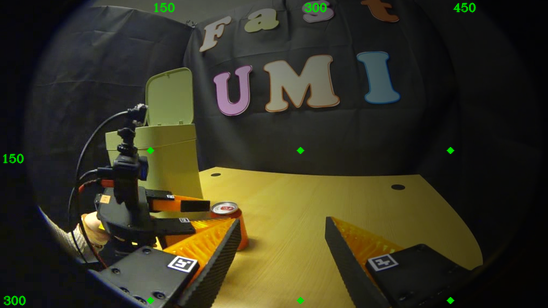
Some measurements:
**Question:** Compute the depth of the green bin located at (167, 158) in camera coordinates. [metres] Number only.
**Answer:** 0.325

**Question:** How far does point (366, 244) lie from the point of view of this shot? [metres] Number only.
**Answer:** 0.088

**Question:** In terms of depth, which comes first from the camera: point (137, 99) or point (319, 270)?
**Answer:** point (319, 270)

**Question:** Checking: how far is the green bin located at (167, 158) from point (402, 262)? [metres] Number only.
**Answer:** 0.398

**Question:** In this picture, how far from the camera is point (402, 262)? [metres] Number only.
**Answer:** 0.054

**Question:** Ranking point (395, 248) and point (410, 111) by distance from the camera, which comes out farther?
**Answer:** point (410, 111)

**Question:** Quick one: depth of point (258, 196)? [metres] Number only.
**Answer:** 0.606

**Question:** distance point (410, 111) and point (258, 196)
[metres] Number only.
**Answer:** 0.741

